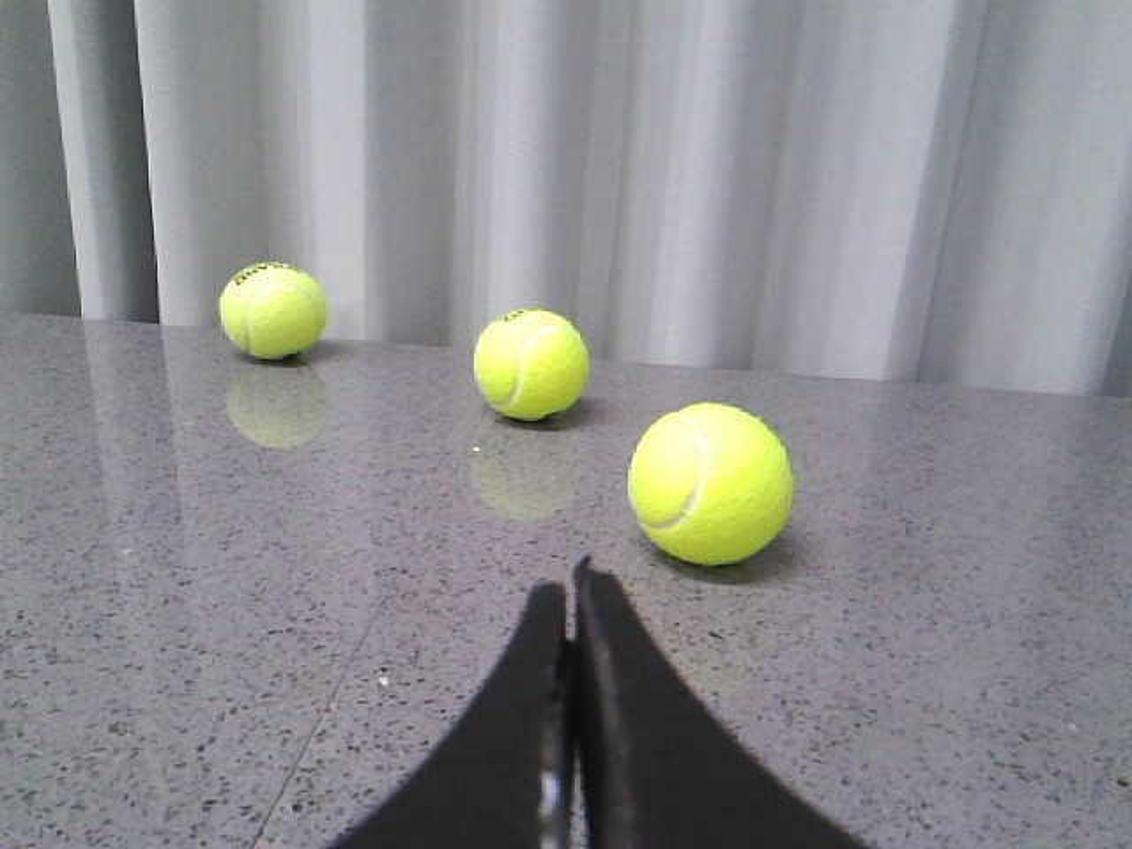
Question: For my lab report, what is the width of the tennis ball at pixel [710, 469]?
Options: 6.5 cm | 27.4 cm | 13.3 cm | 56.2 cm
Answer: 6.5 cm

